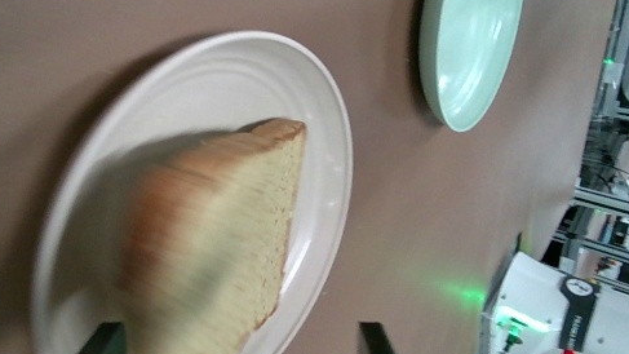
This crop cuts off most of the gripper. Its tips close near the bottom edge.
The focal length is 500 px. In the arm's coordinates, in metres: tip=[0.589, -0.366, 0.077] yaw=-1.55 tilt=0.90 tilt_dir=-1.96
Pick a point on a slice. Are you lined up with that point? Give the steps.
Slice: pixel (206, 252)
Spot straight below the gripper: (159, 286)
Offset right in the image ≈ 0.023 m
Offset up in the image ≈ 0.005 m
Image right, in the arm's axes = (cos(yaw), sin(yaw)) = (cos(-1.55), sin(-1.55)) = (0.021, -1.000)
Image up, in the arm's axes = (-sin(yaw), cos(yaw)) = (1.000, 0.021)
Move = offset right × image right + offset up × image up = 0.023 × (0.021, -1.000) + 0.005 × (1.000, 0.021) = (0.005, -0.023) m
Target = tip + move = (0.589, -0.366) + (0.005, -0.023) = (0.594, -0.389) m
Length of the move = √(0.005² + (-0.023)²) = 0.024 m
Lined up (within 0.02 m)? 0.024 ≥ 0.02, so no
